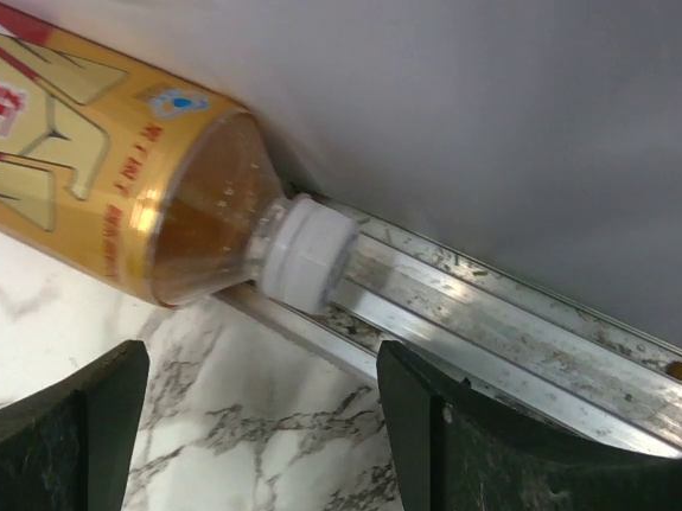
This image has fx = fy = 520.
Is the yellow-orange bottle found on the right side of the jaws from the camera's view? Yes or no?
No

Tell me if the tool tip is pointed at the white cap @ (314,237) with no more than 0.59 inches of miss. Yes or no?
No

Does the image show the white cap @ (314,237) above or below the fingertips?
Above

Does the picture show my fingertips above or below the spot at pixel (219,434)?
Above

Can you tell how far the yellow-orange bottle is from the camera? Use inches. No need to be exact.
About 5 inches

